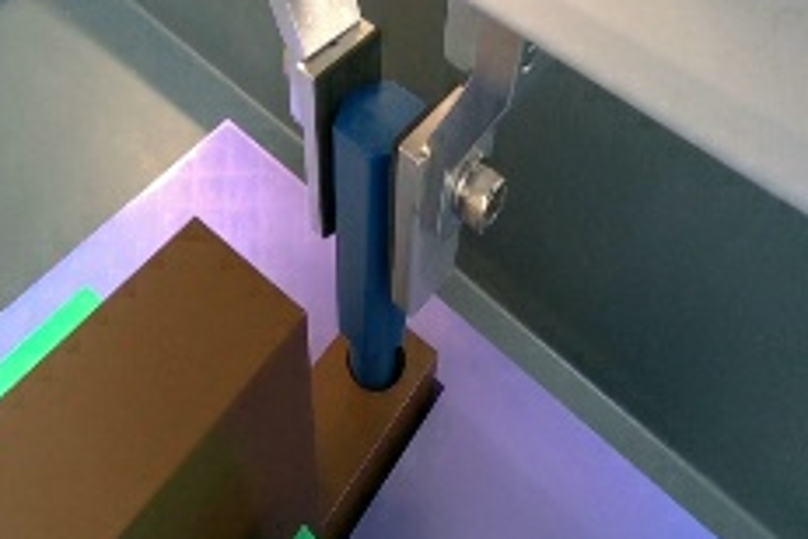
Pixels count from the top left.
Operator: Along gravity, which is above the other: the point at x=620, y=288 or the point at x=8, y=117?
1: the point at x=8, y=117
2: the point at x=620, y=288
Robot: 2
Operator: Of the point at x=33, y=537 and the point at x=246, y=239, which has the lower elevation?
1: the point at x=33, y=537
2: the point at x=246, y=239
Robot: 2
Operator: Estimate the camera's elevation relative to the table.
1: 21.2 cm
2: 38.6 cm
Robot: 1
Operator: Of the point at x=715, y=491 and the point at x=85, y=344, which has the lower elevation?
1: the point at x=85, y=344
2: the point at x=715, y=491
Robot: 2
